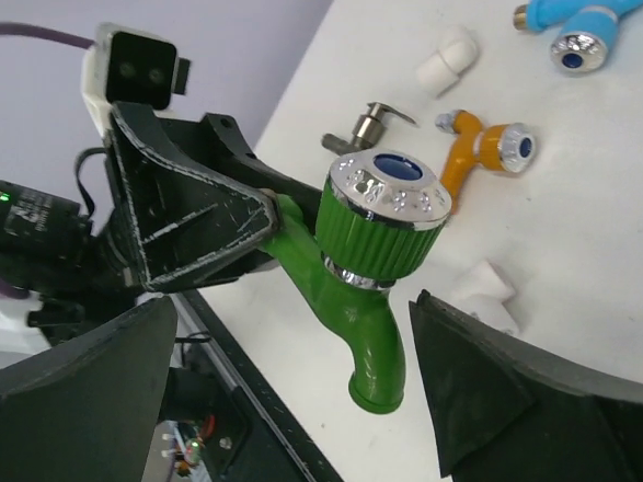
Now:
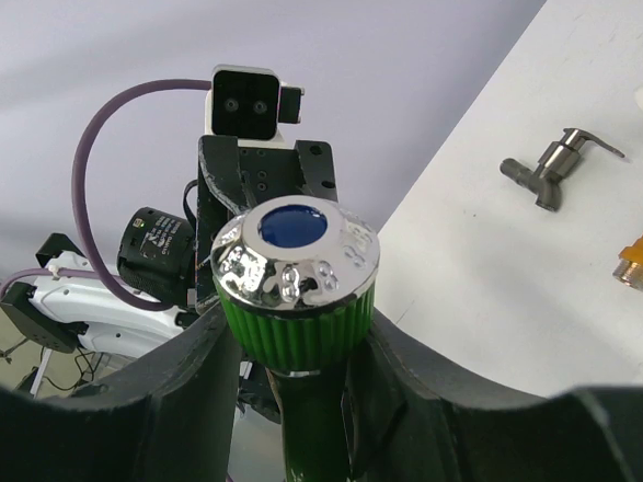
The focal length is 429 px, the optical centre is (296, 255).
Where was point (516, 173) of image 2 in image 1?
[336, 146]
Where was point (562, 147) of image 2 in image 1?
[369, 119]
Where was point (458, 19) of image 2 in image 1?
[264, 8]
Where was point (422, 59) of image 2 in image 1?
[236, 46]
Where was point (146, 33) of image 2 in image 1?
out of view
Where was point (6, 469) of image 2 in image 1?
on the gripper
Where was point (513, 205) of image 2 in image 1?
hidden
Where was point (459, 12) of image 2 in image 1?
[264, 2]
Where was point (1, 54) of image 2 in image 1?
out of view
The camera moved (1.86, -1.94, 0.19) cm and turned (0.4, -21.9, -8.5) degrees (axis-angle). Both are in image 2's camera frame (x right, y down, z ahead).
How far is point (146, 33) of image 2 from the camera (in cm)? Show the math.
In image 1: out of view, so can't triangulate
Estimated depth ≈ 64.0 cm
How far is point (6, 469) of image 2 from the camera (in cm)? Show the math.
In image 1: it moves with the camera, so can't triangulate
Estimated depth ≈ 3.6 cm
